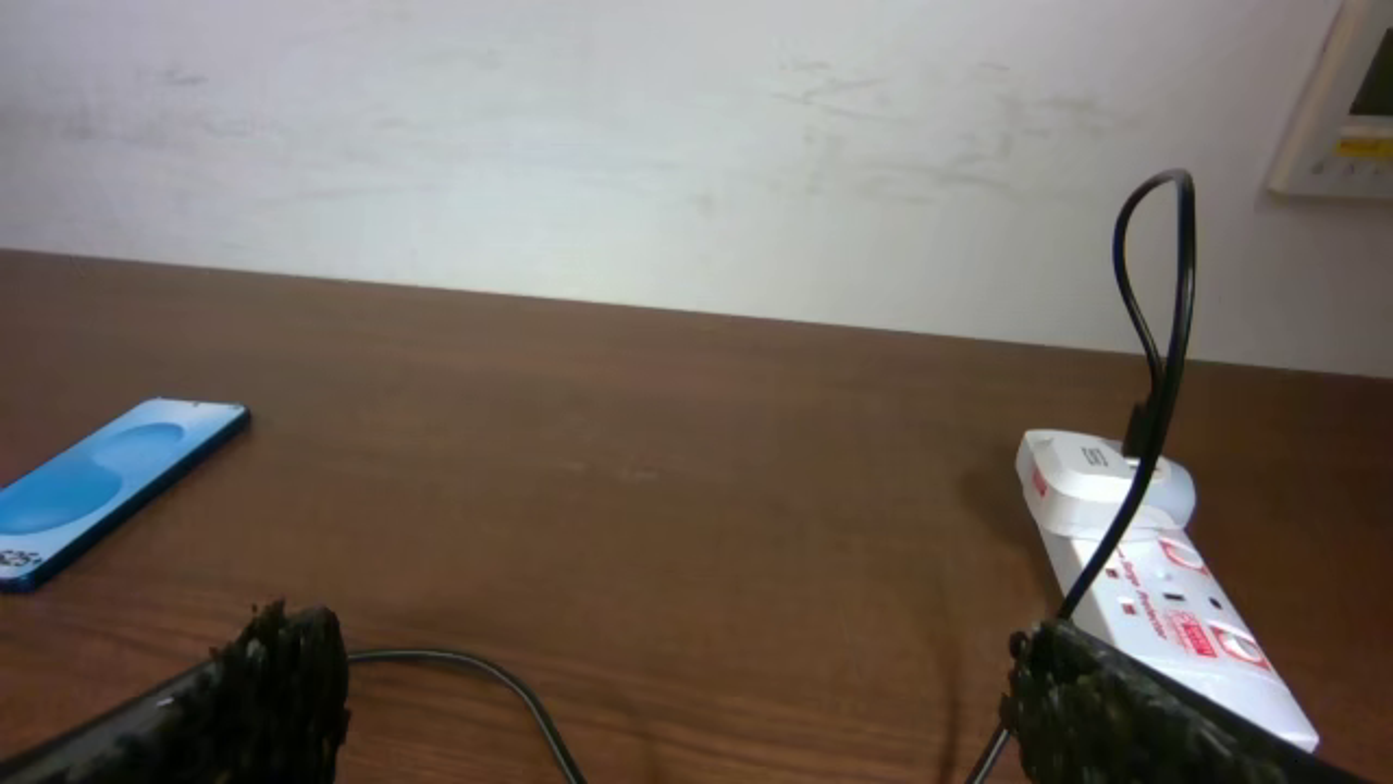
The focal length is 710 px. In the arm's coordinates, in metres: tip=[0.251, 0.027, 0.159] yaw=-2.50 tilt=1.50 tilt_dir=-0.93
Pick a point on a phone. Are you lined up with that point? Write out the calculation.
Phone: pixel (83, 491)
Where the gripper would land, going straight down: below the image
Error right in the image ~ -0.323 m
Error up in the image ~ 0.231 m
Image right, in the arm's axes = (cos(yaw), sin(yaw)) = (cos(-2.50), sin(-2.50)) = (-0.801, -0.598)
Image up, in the arm's axes = (-sin(yaw), cos(yaw)) = (0.598, -0.801)
Move = error right * image right + error up * image up = -0.323 * (-0.801, -0.598) + 0.231 * (0.598, -0.801) = (0.397, 0.008) m
New position = tip + move = (0.251, 0.027) + (0.397, 0.008) = (0.648, 0.035) m
Distance to move = sqrt(0.397**2 + 0.008**2) = 0.397 m
Lined up (within 0.02 m)? 0.397 >= 0.02, so no
